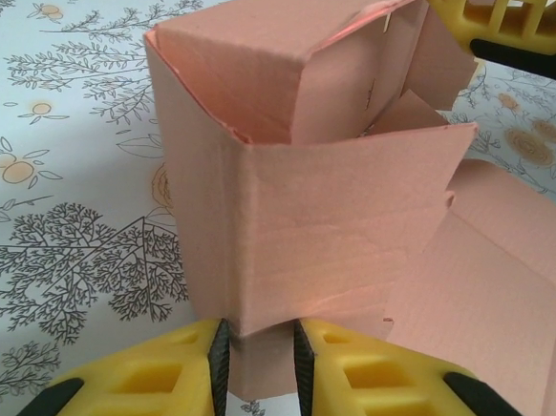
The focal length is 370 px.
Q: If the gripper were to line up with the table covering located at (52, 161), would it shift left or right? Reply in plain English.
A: Left, judging by the image.
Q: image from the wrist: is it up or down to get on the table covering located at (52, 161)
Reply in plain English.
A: In the picture, up.
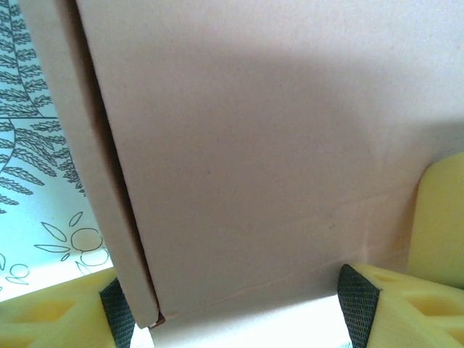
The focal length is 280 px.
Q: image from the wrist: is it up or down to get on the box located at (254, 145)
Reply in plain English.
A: In the picture, up.
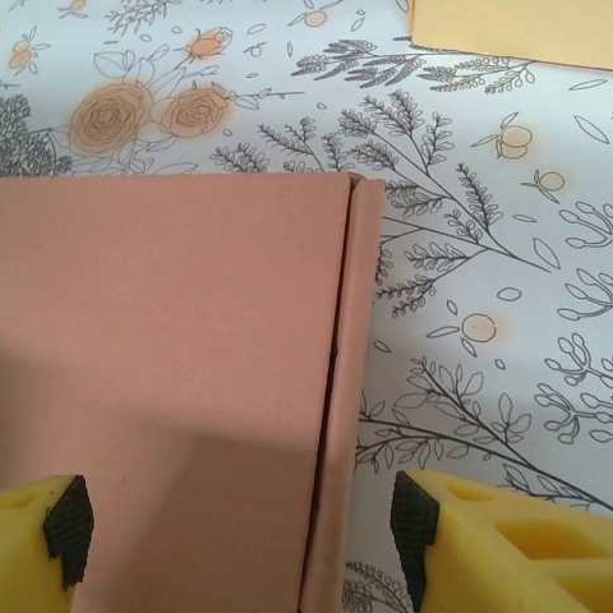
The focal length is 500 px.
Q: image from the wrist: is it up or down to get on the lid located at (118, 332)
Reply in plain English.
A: In the picture, up.
